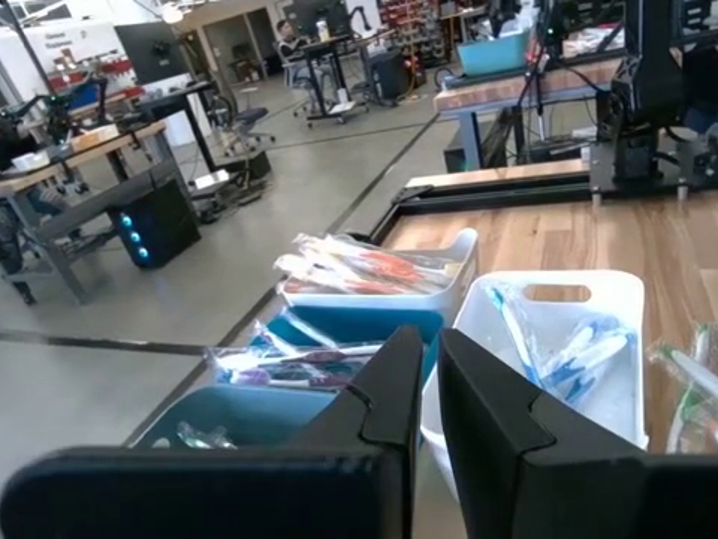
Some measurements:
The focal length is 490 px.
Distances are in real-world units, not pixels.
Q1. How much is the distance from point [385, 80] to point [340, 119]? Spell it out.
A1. seventy-one centimetres

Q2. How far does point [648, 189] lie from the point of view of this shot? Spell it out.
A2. sixty-four centimetres

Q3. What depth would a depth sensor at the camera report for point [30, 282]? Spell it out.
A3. three hundred eighty-four centimetres

